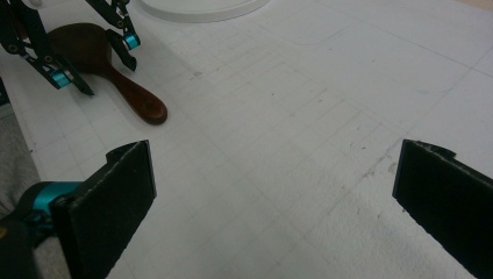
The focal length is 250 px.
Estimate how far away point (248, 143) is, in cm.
20.7
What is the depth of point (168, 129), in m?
0.22
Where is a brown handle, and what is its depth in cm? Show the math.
Pixel: (145, 104)
Endpoints: (128, 101), (142, 87)
Size in pixels = sqrt((142 - 128)^2 + (101 - 87)^2) = 20 px
Actual size: about 1.8 cm
Depth = focal length * actual size / size in pixels = 250 * 1.8 / 20 = 22.5 cm
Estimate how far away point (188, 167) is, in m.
0.20
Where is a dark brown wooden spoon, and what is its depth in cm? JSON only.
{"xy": [79, 42], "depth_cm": 28.5}
